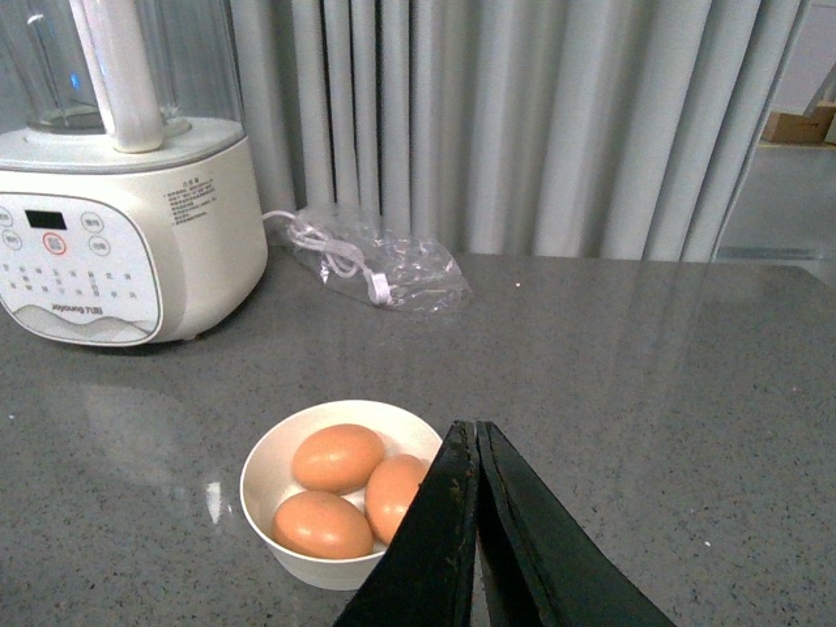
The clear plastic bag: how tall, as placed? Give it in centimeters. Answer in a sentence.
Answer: Its top is 5.5cm up.
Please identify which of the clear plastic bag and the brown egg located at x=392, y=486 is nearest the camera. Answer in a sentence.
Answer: The brown egg is closer to the camera.
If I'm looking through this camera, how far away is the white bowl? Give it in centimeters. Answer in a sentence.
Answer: It's about 31.0cm away.
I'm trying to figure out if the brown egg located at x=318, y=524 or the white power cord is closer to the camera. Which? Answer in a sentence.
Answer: The brown egg is nearer.
